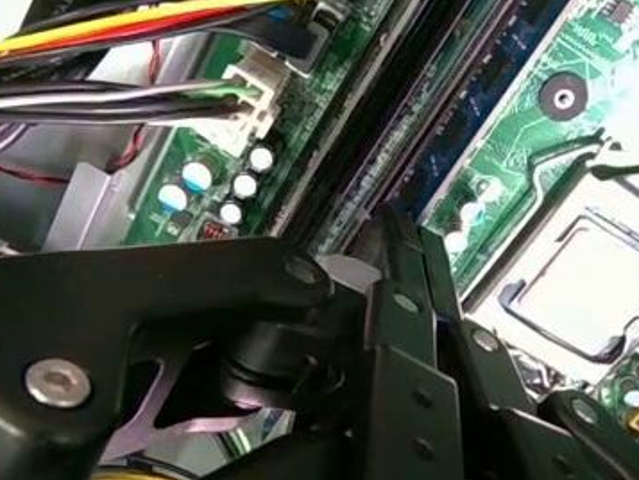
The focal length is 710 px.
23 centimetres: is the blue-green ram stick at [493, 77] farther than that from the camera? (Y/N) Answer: N
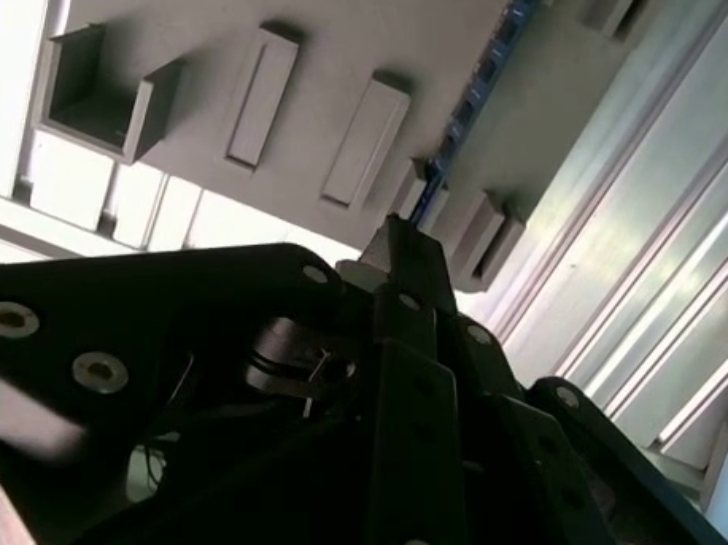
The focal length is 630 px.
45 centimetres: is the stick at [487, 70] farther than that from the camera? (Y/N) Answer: N
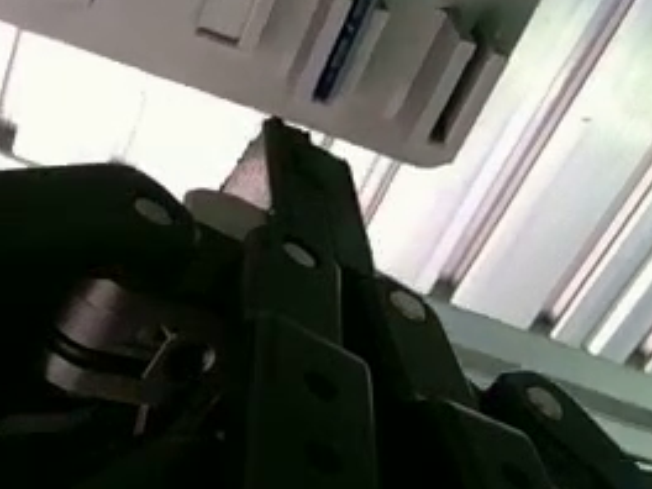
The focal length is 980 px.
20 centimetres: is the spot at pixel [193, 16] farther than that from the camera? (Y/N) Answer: Y
